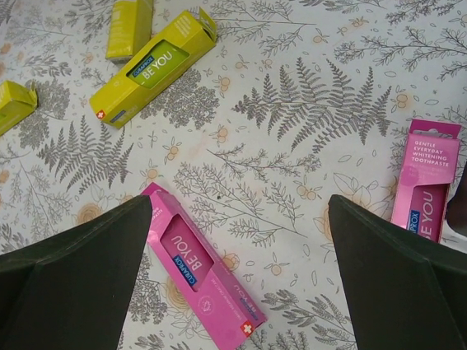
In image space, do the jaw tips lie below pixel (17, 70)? yes
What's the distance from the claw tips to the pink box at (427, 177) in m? 0.171 m
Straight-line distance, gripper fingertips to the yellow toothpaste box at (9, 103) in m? 0.432 m
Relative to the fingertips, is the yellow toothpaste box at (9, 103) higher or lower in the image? higher
